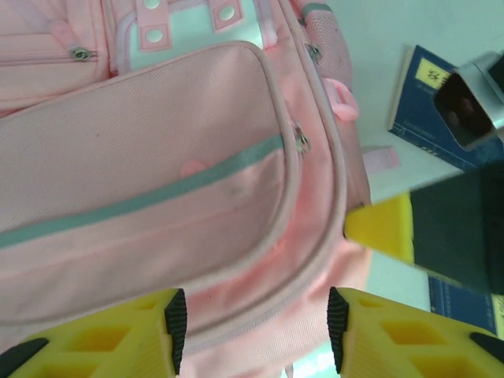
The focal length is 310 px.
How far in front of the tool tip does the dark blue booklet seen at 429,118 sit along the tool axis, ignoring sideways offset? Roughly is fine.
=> I'd say 336mm.
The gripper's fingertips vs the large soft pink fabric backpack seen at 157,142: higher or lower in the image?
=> The gripper's fingertips are lower in the image.
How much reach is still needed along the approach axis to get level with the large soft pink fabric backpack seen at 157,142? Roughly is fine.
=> It's 140mm.
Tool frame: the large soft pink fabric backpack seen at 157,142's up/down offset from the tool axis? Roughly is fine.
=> Approximately 7mm up.
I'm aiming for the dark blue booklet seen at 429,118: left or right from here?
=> For the dark blue booklet seen at 429,118, it's right.
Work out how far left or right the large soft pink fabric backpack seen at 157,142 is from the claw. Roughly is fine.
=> Looks like 69mm left.
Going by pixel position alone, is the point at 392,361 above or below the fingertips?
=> The point at 392,361 appears below the fingertips in the photo.
